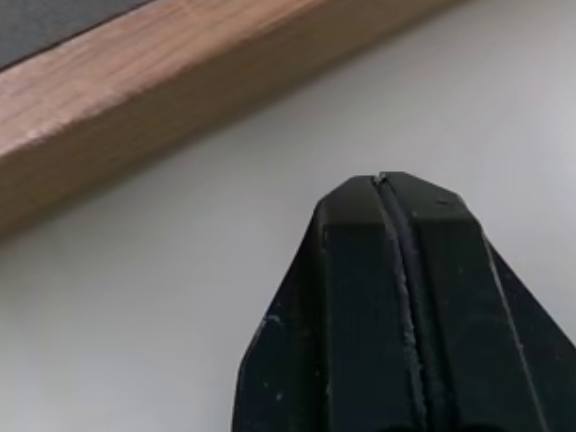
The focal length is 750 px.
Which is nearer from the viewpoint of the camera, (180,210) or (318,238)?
(318,238)

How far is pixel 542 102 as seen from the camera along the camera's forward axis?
0.384 ft

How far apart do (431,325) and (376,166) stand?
4.9cm

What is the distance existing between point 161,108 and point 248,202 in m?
0.021

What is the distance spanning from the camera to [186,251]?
10.8 cm

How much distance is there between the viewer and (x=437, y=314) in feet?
0.219

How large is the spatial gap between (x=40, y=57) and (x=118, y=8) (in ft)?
0.039

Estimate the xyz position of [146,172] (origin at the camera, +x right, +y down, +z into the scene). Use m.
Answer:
(-0.021, -0.007, 0.110)

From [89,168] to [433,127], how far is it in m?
0.052

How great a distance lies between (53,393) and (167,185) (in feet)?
0.105

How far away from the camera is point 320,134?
0.114m

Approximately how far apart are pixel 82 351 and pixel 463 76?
0.071 m

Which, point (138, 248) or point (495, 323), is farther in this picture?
point (138, 248)

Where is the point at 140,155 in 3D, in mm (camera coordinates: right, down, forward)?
(-21, -9, 104)

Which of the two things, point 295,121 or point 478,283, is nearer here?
point 478,283

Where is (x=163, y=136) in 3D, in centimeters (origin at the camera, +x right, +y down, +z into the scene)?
(-1.7, -1.1, 10.3)

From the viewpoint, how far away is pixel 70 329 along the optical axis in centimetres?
10.5

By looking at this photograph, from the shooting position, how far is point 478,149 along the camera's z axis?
11.4 centimetres

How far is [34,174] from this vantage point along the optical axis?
95mm

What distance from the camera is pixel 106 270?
0.107 m

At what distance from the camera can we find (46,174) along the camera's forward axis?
0.096 meters
